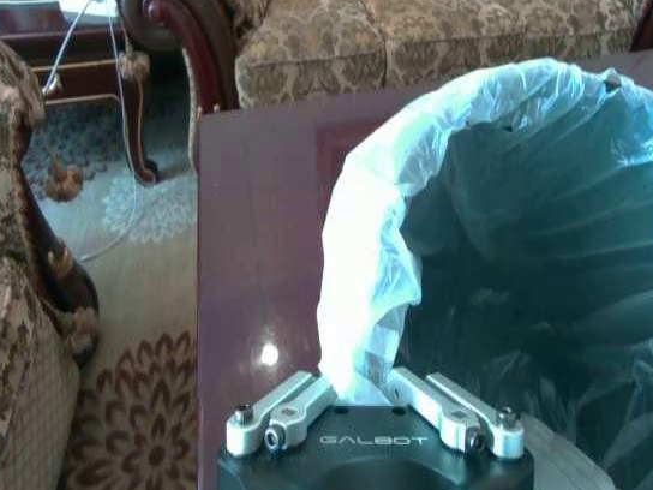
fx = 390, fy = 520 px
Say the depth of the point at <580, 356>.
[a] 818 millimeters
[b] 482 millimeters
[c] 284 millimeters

c

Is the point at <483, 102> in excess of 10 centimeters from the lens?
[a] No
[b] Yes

b

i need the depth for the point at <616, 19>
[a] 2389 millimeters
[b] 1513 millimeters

b

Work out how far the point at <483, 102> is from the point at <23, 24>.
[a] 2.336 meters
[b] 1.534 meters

b

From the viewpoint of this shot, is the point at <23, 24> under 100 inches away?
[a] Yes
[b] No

a

